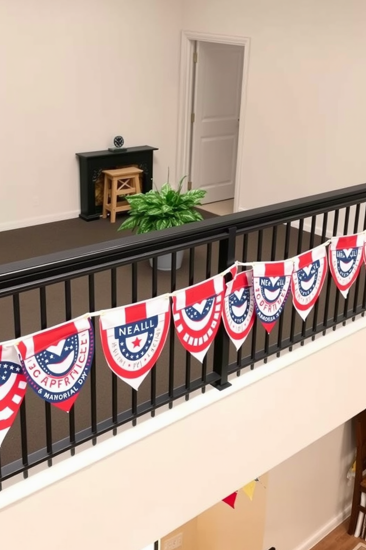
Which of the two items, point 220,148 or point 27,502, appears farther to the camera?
point 220,148

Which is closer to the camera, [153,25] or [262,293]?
[262,293]

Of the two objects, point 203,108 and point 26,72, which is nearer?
point 26,72

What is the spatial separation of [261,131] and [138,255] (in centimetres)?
406

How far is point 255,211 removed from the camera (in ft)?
9.19

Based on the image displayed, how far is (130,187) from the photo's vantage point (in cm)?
642

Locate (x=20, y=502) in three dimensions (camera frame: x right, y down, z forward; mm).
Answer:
(-600, 837, 2375)

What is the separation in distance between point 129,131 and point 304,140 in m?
1.78

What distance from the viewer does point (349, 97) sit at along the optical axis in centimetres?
540

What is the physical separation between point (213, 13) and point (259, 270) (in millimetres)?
4228

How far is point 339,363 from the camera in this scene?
3577mm

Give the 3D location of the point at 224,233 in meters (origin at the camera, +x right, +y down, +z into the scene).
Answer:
(0.17, -0.17, 2.71)

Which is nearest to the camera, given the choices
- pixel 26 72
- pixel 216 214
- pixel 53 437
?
pixel 53 437

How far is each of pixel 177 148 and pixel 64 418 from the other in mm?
4471

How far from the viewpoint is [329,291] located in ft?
10.7

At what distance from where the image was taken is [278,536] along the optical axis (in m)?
6.62

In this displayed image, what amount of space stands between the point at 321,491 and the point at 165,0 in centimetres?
534

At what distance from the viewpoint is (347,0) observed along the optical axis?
5197 mm

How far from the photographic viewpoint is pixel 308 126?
18.9 feet

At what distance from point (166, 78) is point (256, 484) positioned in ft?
13.6

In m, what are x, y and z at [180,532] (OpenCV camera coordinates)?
(-0.03, 2.60, 6.52)

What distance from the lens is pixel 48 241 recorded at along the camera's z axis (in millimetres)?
5723

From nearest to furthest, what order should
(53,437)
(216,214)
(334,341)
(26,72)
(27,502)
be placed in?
(27,502)
(53,437)
(334,341)
(26,72)
(216,214)
